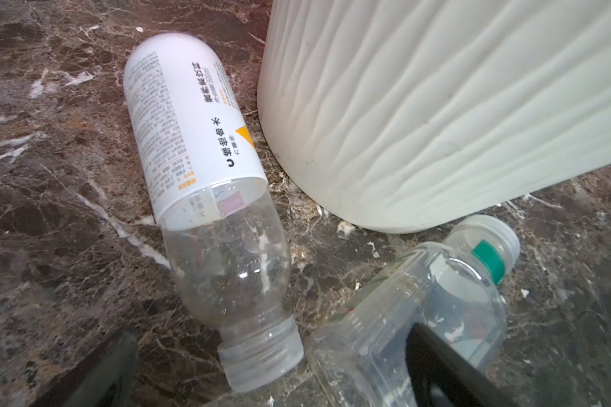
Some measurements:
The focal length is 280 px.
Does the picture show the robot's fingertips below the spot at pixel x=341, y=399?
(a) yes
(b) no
b
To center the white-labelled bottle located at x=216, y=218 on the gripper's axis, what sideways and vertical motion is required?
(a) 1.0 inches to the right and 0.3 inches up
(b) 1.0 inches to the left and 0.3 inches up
b
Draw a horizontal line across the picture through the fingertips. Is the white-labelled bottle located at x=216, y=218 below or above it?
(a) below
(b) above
b
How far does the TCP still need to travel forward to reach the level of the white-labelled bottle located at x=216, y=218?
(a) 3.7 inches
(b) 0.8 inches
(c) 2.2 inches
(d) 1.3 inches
c
